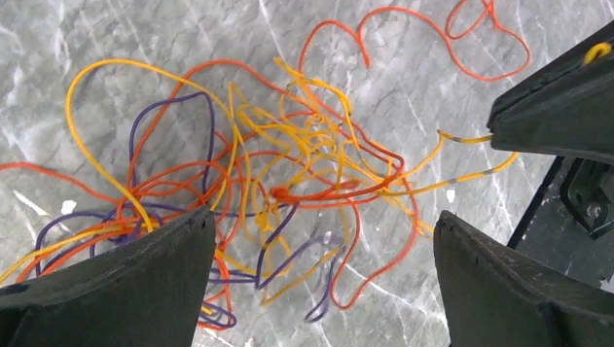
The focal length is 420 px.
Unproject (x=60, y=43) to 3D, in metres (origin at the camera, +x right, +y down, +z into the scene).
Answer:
(-0.120, -0.064, 0.214)

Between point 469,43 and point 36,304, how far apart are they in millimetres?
329

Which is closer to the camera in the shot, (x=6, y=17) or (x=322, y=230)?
(x=6, y=17)

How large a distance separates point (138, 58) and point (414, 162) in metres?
0.187

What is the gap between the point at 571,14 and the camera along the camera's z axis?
0.374m

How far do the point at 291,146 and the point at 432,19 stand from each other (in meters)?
0.150

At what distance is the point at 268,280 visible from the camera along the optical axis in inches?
9.95

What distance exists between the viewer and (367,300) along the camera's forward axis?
27.9cm

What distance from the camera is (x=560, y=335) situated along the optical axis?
6.0 centimetres

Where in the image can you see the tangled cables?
(301, 165)

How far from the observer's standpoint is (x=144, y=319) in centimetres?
9.9

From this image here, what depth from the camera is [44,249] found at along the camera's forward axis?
0.208m

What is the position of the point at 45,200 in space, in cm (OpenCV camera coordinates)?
(-12.5, 1.3, 21.0)

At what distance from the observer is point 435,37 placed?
0.307 m

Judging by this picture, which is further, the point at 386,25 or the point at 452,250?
the point at 386,25

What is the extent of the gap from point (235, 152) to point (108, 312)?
16.7 centimetres

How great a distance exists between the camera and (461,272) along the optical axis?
0.111 meters

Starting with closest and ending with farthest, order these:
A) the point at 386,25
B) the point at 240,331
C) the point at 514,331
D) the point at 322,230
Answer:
the point at 514,331 < the point at 240,331 < the point at 322,230 < the point at 386,25
